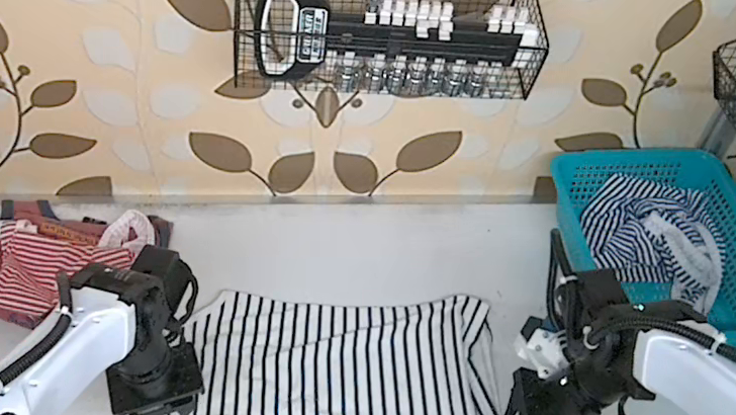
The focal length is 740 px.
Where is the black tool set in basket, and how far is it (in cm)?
(494, 52), 84.8 cm
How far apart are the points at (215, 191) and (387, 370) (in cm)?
43.7
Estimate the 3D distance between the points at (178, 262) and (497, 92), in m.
0.44
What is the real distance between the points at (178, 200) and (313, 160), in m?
0.24
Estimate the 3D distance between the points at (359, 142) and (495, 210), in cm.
25.8
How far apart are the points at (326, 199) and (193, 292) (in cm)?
52.9
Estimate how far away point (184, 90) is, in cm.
110.2
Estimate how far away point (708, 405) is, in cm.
56.8
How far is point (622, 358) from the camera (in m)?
0.66
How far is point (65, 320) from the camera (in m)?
0.59
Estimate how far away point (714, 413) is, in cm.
56.3
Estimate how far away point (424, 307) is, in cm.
107.6
